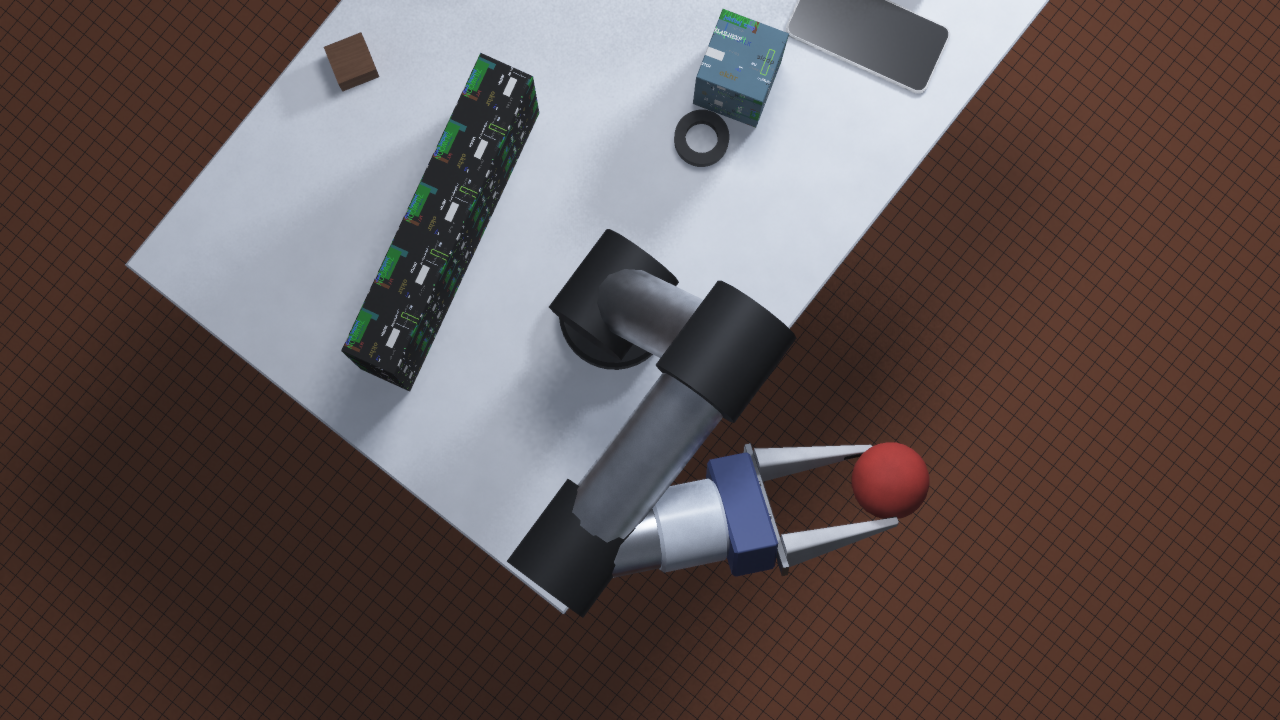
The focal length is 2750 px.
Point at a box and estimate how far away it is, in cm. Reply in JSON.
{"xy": [444, 223], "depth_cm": 252.4}
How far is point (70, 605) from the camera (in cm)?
335.9
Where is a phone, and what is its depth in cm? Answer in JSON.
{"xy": [873, 38], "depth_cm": 272.3}
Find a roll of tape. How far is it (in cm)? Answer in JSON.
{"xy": [706, 120], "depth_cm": 270.4}
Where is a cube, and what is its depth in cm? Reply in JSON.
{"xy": [351, 61], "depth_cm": 268.7}
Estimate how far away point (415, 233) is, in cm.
252.3
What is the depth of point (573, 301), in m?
2.499
